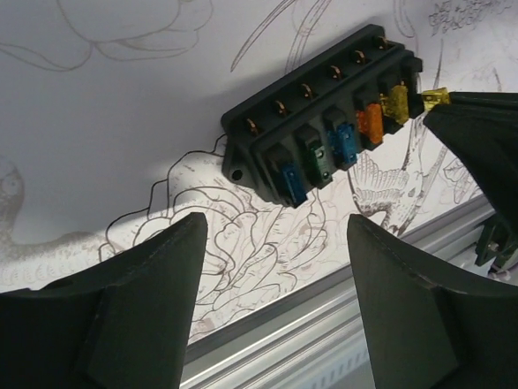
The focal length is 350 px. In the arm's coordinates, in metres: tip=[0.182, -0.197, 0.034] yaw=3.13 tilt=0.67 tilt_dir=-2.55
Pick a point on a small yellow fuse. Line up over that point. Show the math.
Small yellow fuse: pixel (433, 97)
Going straight down, the gripper lands at: (233, 188)
Gap right in the picture ≈ 0.094 m
Gap up in the picture ≈ 0.040 m
Picture right, in the arm's axes = (cos(yaw), sin(yaw)) = (cos(3.13), sin(3.13)) = (-1.000, 0.012)
Picture up, in the arm's axes = (-sin(yaw), cos(yaw)) = (-0.012, -1.000)
Move = gap right × picture right + gap up × picture up = 0.094 × (-1.000, 0.012) + 0.040 × (-0.012, -1.000) = (-0.094, -0.039) m
New position = tip + move = (0.182, -0.197) + (-0.094, -0.039) = (0.088, -0.236) m
Length of the move = √((-0.094)² + (-0.039)²) = 0.102 m
Lined up to begin with (within 0.02 m)? 0.102 ≥ 0.02, so no
